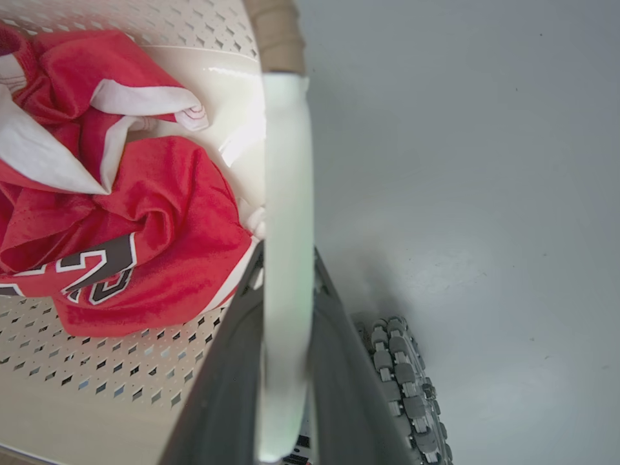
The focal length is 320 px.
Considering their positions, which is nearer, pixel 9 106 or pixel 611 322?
pixel 9 106

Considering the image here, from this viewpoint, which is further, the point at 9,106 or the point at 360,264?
the point at 360,264

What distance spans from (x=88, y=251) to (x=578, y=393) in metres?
0.662

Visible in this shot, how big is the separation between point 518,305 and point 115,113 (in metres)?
0.528

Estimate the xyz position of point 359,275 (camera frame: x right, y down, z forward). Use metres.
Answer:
(0.071, 0.063, 0.480)

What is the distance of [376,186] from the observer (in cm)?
44.0

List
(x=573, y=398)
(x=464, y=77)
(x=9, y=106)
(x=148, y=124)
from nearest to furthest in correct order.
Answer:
1. (x=9, y=106)
2. (x=148, y=124)
3. (x=464, y=77)
4. (x=573, y=398)

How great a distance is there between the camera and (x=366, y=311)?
0.498 m

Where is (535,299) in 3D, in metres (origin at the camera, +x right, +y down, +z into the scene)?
(0.306, 0.092, 0.459)

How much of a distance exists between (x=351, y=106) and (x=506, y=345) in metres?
0.407

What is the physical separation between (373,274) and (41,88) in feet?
1.390

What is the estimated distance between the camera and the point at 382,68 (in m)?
0.399

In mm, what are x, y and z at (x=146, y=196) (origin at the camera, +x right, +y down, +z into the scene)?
(-114, -25, 210)

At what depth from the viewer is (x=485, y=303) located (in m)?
0.470

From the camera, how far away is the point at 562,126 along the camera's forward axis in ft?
1.286

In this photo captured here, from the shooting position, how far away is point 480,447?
548 mm

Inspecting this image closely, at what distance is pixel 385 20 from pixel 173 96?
305 mm

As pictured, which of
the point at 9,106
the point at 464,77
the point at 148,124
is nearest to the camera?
the point at 9,106

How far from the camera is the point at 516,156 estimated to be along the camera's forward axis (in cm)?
40.8

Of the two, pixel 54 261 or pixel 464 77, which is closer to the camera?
pixel 54 261

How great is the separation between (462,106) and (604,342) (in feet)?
1.264

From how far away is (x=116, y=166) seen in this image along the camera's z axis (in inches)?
8.06

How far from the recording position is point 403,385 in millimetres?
305
